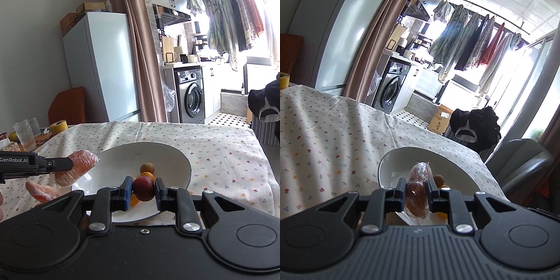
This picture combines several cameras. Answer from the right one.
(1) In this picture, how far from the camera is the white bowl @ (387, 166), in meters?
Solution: 0.251 m
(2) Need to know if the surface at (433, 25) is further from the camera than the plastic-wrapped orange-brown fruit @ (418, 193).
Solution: yes
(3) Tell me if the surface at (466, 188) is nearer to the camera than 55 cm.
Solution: yes
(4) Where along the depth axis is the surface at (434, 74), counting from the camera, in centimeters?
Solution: 259.7 cm
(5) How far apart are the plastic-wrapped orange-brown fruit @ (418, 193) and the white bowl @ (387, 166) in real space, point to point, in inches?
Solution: 5.4 in
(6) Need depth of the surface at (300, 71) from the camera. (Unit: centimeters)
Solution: 72.6 cm
